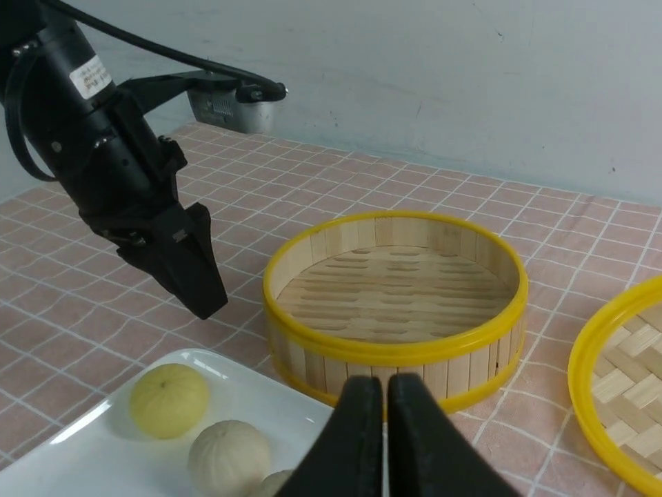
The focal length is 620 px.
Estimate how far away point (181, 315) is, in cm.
61.6
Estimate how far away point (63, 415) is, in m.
0.503
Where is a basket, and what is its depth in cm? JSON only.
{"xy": [396, 285], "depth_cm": 59.1}
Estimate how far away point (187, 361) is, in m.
0.519
